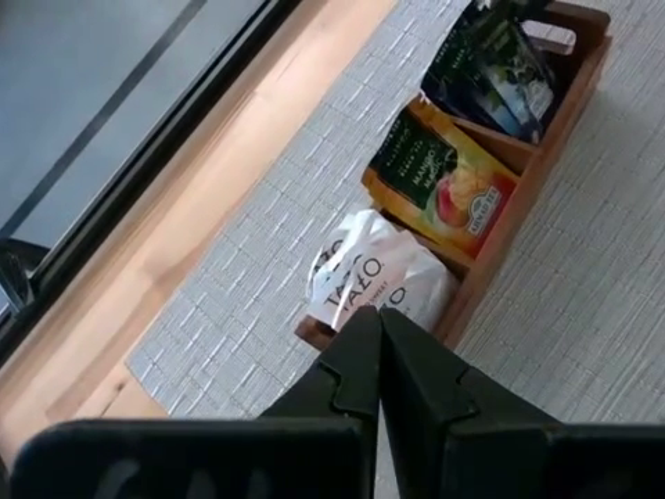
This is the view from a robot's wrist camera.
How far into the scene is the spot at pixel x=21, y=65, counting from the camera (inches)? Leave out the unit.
81.4

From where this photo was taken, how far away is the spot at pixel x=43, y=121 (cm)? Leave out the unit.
190.5

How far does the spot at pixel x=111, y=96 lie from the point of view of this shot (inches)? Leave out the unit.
71.5

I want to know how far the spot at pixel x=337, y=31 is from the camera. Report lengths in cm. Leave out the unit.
38.8

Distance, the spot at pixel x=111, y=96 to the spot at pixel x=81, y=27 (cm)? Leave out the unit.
48.3

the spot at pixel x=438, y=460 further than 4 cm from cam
Yep.

